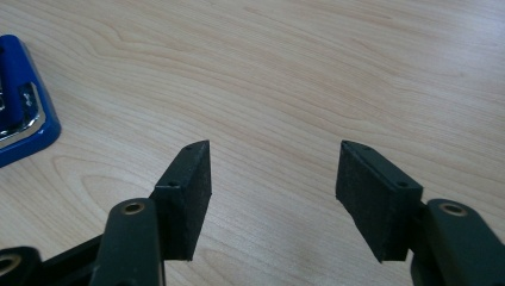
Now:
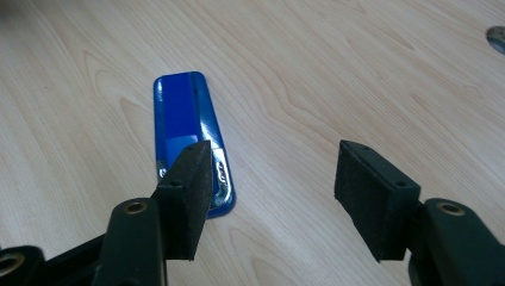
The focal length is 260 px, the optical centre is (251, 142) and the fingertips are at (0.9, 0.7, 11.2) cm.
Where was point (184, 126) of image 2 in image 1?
out of view
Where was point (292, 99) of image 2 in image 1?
[124, 37]
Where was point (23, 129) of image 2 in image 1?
out of view
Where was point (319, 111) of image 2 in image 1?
[153, 39]
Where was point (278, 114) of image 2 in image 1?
[108, 52]
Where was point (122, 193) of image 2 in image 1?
out of view
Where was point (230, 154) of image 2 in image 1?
[53, 94]
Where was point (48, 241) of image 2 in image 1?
out of view
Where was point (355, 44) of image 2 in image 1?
out of view
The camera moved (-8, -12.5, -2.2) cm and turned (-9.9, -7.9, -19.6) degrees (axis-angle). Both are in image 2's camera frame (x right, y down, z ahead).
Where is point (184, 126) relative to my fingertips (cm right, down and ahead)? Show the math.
Same point in image 1: out of view, so can't triangulate
Depth: about 21.3 cm
Right of the camera = (x - centre x) * depth / focal length = (184 - 251) * 21.3 / 260 = -5.5 cm
Down from the camera = (y - centre y) * depth / focal length = (126 - 142) * 21.3 / 260 = -1.3 cm
Offset = (right, down, depth) - fingertips = (-5.5, -1.3, 21.3) - (0.9, 0.7, 11.2) = (-6.4, -2.0, 10.1) cm
Would the fingertips close on that exact spot? no
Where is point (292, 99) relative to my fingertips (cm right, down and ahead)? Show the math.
Same point in image 1: (124, 37)
Lens distortion: small
Without the rotation = (124, 37) rotated by (9.9, 7.9, 19.6) degrees = (206, -46)
Parallax in y = -46 - 99 = -145 px
Pixels from centre = -46 - 142 = -188 px
Depth = (focal length * move down - pixels from centre * move ahead) / parallax = (260 * (-12.5) - (-188) * (-2.2)) / (-145) = (-3250 - 413.6) / (-145) = -3663.6 / (-145) = 25.3 cm
Right of the camera = (x - centre x) * depth / focal length = (292 - 251) * 25.3 / 260 = 4.0 cm
Down from the camera = (y - centre y) * depth / focal length = (99 - 142) * 25.3 / 260 = -4.2 cm
Offset = (right, down, depth) - fingertips = (4.0, -4.2, 25.3) - (0.9, 0.7, 11.2) = (3.1, -4.9, 14.1) cm
Would the fingertips close on that exact spot? no
